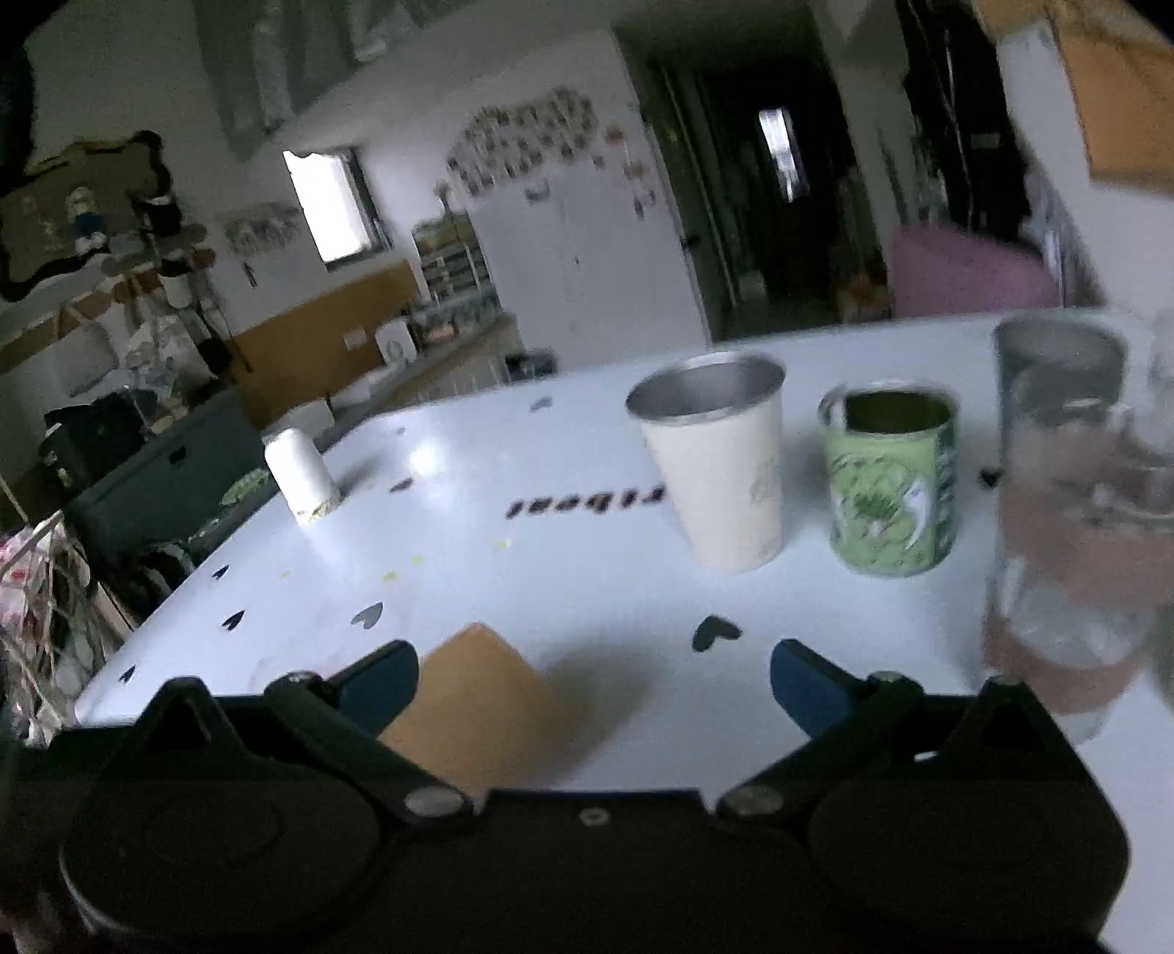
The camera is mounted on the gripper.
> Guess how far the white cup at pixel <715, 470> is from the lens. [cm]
Roughly 25.0 centimetres.
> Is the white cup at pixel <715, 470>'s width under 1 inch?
No.
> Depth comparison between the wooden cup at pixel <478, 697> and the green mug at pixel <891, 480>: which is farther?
The green mug.
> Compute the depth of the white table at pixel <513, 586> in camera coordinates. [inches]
Roughly 13.6 inches.
